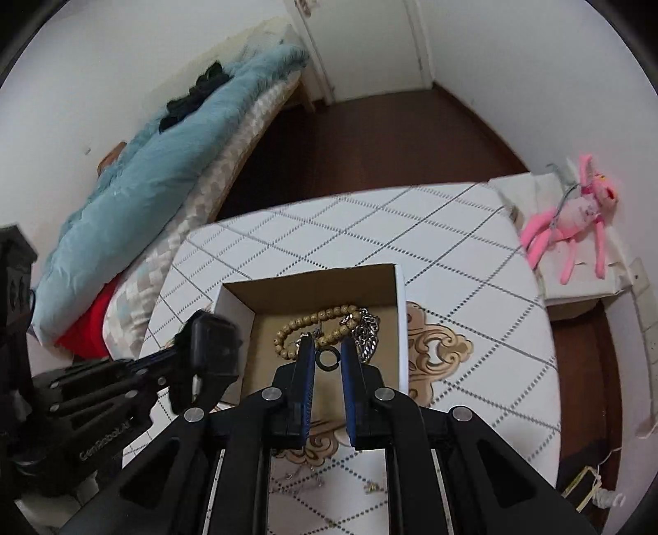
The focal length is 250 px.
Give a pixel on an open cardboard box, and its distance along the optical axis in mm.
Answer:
(401, 305), 173 mm

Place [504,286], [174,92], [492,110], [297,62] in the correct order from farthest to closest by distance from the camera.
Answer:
[174,92]
[297,62]
[492,110]
[504,286]

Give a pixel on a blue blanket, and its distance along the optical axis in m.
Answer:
[165,165], 0.439 m

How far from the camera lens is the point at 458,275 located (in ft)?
0.80

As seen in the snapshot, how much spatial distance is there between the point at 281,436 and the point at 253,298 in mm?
208

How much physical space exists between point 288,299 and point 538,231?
2.007 ft

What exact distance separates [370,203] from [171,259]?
1.320ft

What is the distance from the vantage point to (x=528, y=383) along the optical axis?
0.16 metres

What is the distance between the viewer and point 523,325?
191mm

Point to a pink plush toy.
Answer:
(576, 214)

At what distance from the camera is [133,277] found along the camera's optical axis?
1.294 ft

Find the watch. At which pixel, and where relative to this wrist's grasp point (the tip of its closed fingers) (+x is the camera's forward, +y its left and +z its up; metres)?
[214, 346], offset (-0.005, 0.062, 0.001)

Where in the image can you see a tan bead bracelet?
(317,319)

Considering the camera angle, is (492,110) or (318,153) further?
(318,153)

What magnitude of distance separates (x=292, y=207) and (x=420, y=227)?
199 millimetres

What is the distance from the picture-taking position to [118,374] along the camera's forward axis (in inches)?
3.66

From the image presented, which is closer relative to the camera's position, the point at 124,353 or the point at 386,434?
the point at 386,434

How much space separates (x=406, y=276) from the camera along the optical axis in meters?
0.26

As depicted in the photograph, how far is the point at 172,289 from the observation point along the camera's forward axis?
37.4 cm

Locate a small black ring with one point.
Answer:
(328, 358)

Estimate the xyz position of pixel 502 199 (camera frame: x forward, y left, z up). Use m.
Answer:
(0.279, -0.244, 0.111)

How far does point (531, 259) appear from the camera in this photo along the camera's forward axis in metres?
0.44

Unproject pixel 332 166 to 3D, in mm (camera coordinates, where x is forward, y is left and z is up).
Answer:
(1188, -27, 567)
